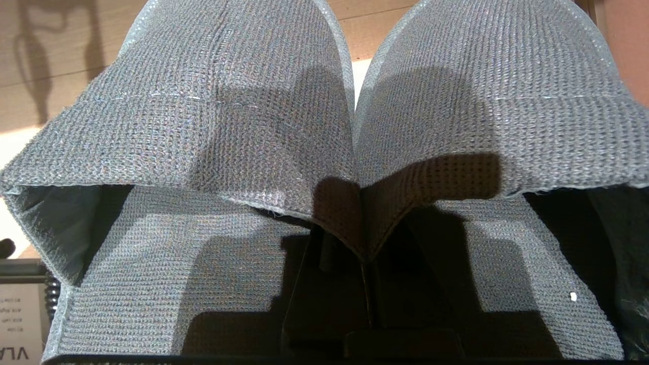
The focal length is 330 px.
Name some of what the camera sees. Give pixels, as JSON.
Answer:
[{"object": "slippers", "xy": [244, 101]}]

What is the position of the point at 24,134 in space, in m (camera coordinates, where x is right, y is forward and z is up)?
(-0.498, 0.534, 0.079)

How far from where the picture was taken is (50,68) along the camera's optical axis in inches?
20.70

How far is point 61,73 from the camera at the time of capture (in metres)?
0.53

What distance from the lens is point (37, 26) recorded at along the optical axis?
519mm

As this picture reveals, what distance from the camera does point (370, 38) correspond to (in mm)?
529

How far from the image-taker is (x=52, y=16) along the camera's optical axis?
20.38 inches

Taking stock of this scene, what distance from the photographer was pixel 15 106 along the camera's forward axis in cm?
53.1

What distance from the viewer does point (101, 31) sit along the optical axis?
0.52 m

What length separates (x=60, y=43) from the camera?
52.2 centimetres
